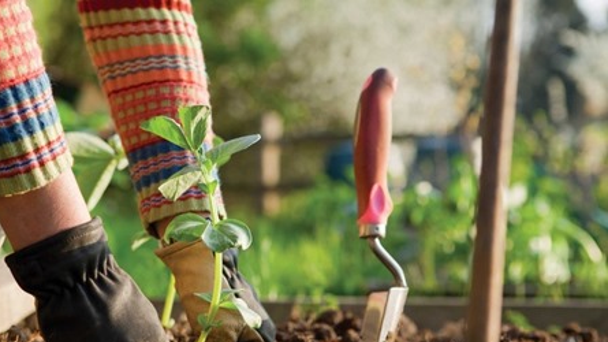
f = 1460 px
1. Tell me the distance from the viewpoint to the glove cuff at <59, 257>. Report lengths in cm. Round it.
Around 133 cm.
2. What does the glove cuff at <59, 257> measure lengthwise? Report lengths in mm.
Around 91 mm.
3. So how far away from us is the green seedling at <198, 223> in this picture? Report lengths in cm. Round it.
Around 139 cm.
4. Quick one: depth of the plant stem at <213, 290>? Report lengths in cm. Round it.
Around 144 cm.
